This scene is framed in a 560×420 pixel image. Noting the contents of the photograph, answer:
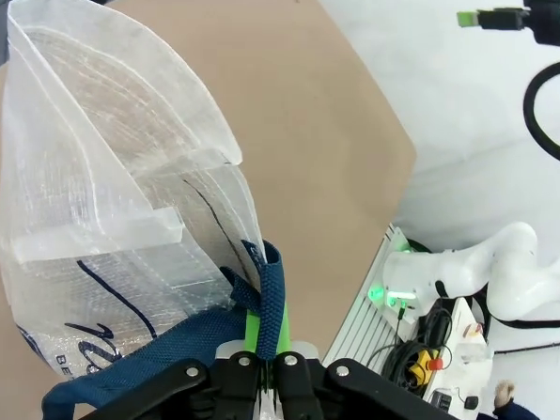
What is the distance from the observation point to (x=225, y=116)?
0.446m

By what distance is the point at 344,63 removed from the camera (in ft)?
2.144

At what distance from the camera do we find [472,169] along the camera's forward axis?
0.957 m

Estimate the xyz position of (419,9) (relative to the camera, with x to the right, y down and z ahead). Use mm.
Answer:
(357, -513, 719)

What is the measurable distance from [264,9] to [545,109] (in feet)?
2.520

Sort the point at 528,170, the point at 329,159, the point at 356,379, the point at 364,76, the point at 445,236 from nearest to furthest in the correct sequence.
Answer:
the point at 356,379, the point at 329,159, the point at 364,76, the point at 528,170, the point at 445,236

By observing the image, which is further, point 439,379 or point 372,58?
point 372,58

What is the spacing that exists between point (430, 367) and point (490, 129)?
67.1cm

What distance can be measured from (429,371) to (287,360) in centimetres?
77.9

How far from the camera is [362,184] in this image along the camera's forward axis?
62.1 cm

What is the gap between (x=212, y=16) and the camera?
0.456 meters

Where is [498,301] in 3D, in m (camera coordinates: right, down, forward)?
(0.387, 0.158, 0.503)

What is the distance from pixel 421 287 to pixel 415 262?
0.053m

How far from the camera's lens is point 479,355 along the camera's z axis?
2.644ft

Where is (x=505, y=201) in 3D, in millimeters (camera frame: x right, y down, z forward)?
(745, -32, 956)

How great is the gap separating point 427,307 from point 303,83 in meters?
0.537

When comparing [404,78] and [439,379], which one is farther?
[404,78]

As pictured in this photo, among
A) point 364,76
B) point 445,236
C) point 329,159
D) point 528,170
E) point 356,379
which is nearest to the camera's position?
point 356,379

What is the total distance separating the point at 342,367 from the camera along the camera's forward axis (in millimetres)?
96

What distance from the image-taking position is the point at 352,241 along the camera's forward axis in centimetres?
58.4

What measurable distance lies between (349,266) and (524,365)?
132.5 cm

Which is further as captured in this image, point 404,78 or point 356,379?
point 404,78

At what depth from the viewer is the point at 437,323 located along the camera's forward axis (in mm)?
749
